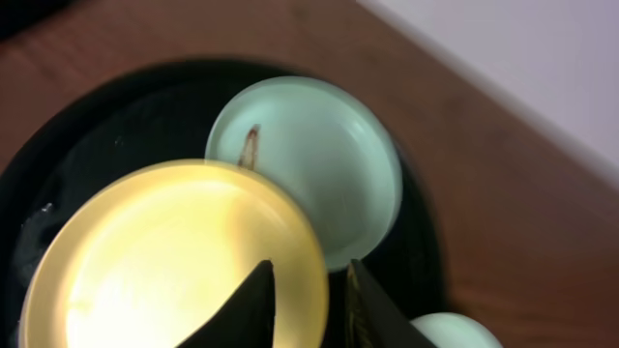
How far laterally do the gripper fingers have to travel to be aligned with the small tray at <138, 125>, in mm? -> Best guess: 140 millimeters to the left.
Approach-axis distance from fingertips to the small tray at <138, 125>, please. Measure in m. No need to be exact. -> I'd say 0.18 meters.
